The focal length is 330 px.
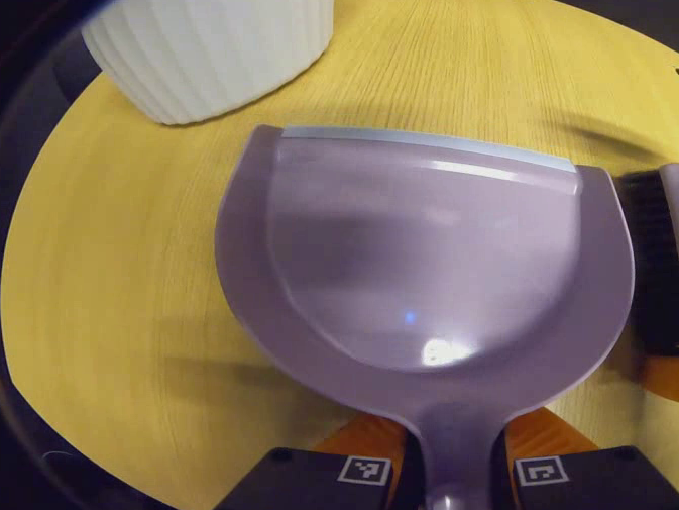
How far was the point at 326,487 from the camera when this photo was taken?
0.063 meters

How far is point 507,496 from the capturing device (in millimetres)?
52

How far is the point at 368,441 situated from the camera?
9.1 cm

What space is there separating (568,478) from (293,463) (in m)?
0.075

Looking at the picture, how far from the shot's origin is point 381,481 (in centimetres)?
6.4

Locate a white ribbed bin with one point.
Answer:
[221, 15]

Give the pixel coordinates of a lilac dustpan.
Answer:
(422, 259)

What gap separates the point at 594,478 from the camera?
0.137 ft

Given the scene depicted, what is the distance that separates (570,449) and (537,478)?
23 millimetres

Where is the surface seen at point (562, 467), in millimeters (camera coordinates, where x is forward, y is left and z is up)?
(51, -51, -64)

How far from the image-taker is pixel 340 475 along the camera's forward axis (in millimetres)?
68

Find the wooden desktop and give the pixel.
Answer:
[111, 309]

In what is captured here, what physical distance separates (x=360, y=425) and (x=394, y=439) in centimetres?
1.6

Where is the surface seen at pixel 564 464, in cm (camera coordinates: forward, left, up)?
(5.2, -5.3, -6.3)

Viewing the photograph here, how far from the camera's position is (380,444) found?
88 millimetres

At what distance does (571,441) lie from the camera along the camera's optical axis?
0.212 ft
